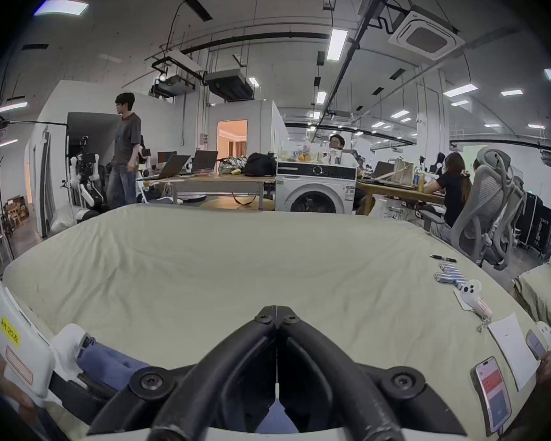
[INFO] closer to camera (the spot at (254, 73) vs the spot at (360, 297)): spot at (360, 297)
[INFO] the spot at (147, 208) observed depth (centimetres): 99.0
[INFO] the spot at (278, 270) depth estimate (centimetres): 43.1
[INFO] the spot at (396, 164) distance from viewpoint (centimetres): 119.0
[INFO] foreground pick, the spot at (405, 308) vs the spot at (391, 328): spot at (391, 328)
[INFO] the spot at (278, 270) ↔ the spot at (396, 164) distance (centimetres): 133.8
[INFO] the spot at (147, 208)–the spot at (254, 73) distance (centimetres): 794.7
